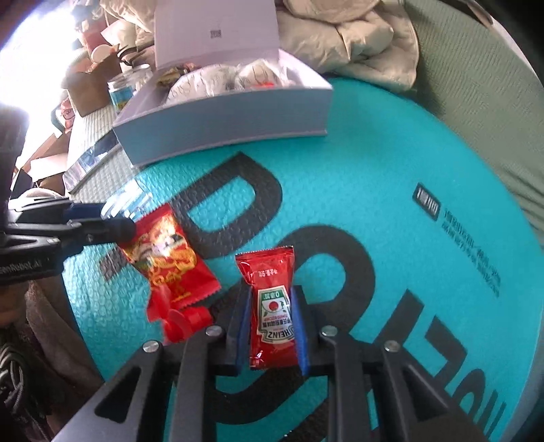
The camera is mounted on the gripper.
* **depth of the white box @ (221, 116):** 6.8 inches.
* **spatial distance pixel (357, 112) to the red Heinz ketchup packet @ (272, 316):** 11.8 inches.
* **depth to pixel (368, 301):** 5.4 inches.
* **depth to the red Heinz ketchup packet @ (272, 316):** 3.9 inches.
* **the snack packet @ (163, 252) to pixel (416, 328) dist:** 7.9 inches.
